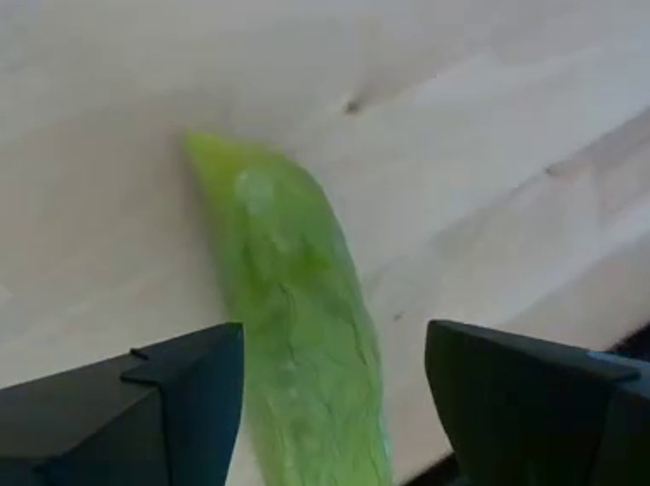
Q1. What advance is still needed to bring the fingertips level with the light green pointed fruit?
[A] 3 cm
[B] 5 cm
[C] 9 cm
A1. [A] 3 cm

